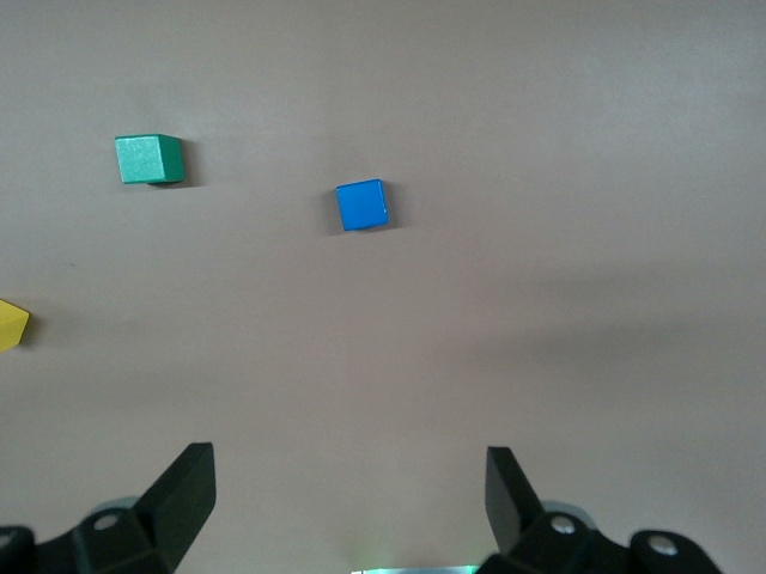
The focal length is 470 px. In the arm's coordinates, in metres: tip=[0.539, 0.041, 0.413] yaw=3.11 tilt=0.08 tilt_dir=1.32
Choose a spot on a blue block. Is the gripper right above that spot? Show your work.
Blue block: pixel (363, 197)
Spot straight below the gripper: (379, 272)
Offset right in the image: about -0.015 m
Offset up in the image: about 0.091 m
Image right, in the arm's axes = (cos(yaw), sin(yaw)) = (cos(3.11), sin(3.11)) = (-1.000, 0.032)
Image up, in the arm's axes = (-sin(yaw), cos(yaw)) = (-0.032, -1.000)
Move = offset right * image right + offset up * image up = -0.015 * (-1.000, 0.032) + 0.091 * (-0.032, -1.000) = (0.012, -0.091) m
New position = tip + move = (0.539, 0.041) + (0.012, -0.091) = (0.551, -0.050) m
Length of the move = sqrt(0.012^2 + (-0.091)^2) = 0.092 m
Lined up (within 0.02 m)? 0.092 >= 0.02, so no
